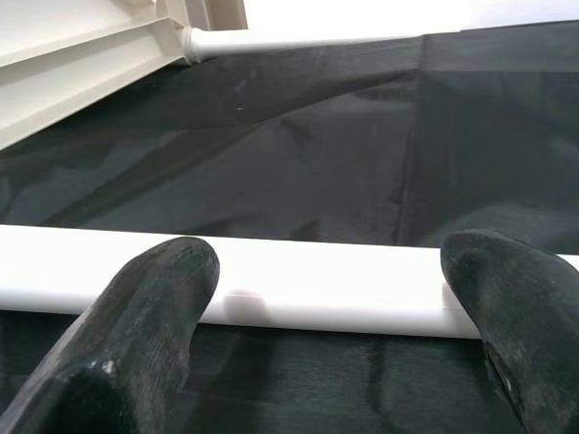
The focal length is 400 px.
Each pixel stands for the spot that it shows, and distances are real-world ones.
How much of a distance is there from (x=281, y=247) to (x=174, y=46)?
0.465 meters

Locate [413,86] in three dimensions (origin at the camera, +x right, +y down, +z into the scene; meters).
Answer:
(0.100, -0.105, 0.315)

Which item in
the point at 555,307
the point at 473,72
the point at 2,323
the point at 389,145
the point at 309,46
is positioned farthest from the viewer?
the point at 309,46

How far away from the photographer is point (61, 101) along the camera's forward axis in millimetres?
351

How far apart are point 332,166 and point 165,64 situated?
0.376 meters

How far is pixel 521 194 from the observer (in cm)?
17.3

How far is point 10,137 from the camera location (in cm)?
30.7

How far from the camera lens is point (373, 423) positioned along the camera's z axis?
113 mm

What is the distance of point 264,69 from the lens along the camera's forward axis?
1.506 feet

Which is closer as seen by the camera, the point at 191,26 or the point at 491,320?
the point at 491,320

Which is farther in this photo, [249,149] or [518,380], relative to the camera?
[249,149]

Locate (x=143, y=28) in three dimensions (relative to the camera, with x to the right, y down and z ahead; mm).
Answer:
(-172, -221, 462)

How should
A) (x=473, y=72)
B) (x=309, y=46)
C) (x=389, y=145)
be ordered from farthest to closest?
(x=309, y=46) → (x=473, y=72) → (x=389, y=145)

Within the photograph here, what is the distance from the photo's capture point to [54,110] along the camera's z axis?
344 millimetres

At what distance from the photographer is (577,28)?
0.389 metres

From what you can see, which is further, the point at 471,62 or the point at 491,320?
the point at 471,62

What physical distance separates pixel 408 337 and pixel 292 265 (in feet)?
0.144

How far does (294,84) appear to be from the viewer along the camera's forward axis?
1.269 feet

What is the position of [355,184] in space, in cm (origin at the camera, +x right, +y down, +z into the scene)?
(3.4, -1.7, 20.4)

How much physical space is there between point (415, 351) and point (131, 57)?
1.462 feet

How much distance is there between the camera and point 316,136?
0.255 metres

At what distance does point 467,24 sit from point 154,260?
0.496m

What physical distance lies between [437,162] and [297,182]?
2.94 inches
